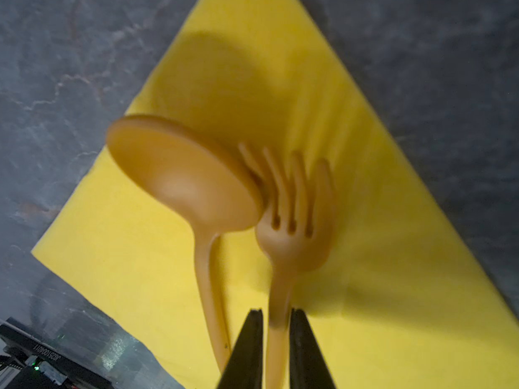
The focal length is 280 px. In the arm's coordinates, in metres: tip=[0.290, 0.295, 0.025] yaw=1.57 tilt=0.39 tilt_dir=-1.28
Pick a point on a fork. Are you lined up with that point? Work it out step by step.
Fork: pixel (292, 236)
Spot straight below the gripper: (275, 318)
Error right in the picture ~ 0.004 m
Error up in the picture ~ 0.036 m
Picture right, in the arm's axes = (cos(yaw), sin(yaw)) = (cos(1.57), sin(1.57)) = (0.001, 1.000)
Picture up, in the arm's axes = (-sin(yaw), cos(yaw)) = (-1.000, 0.001)
Move = error right * picture right + error up * picture up = 0.004 * (0.001, 1.000) + 0.036 * (-1.000, 0.001) = (-0.036, 0.004) m
Goal = tip + move = (0.290, 0.295) + (-0.036, 0.004) = (0.254, 0.299) m
Distance to move = sqrt((-0.036)**2 + 0.004**2) = 0.036 m
Lined up (within 0.02 m)? 0.036 >= 0.02, so no
